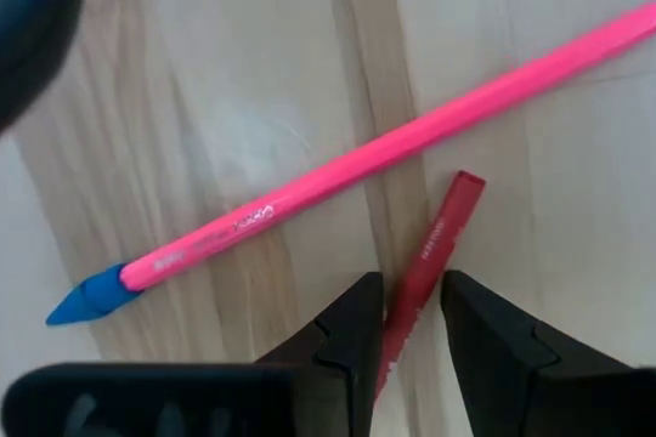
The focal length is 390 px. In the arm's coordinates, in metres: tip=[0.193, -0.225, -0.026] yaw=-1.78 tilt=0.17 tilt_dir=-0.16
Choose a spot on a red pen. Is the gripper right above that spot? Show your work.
Red pen: pixel (448, 225)
Spot straight below the gripper: (416, 291)
Error right in the image ≈ 0.006 m
Error up in the image ≈ 0.022 m
Image right, in the arm's axes = (cos(yaw), sin(yaw)) = (cos(-1.78), sin(-1.78)) = (-0.208, -0.978)
Image up, in the arm's axes = (-sin(yaw), cos(yaw)) = (0.978, -0.208)
Move = error right × image right + error up × image up = 0.006 × (-0.208, -0.978) + 0.022 × (0.978, -0.208) = (0.020, -0.010) m
Goal = tip + move = (0.193, -0.225) + (0.020, -0.010) = (0.213, -0.235) m
Length of the move = √(0.020² + (-0.010)²) = 0.022 m
Lined up (within 0.02 m)? 0.022 ≥ 0.02, so no
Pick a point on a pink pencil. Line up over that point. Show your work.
Pink pencil: pixel (390, 138)
Spot straight below the gripper: (416, 291)
Error right in the image ≈ -0.008 m
Error up in the image ≈ 0.040 m
Image right, in the arm's axes = (cos(yaw), sin(yaw)) = (cos(-1.78), sin(-1.78)) = (-0.208, -0.978)
Image up, in the arm's axes = (-sin(yaw), cos(yaw)) = (0.978, -0.208)
Move = error right × image right + error up × image up = -0.008 × (-0.208, -0.978) + 0.040 × (0.978, -0.208) = (0.041, 0.000) m
Goal = tip + move = (0.193, -0.225) + (0.041, 0.000) = (0.234, -0.225) m
Length of the move = √(0.041² + 0.000²) = 0.041 m
Lined up before the move (within 0.02 m)? 0.041 ≥ 0.02, so no
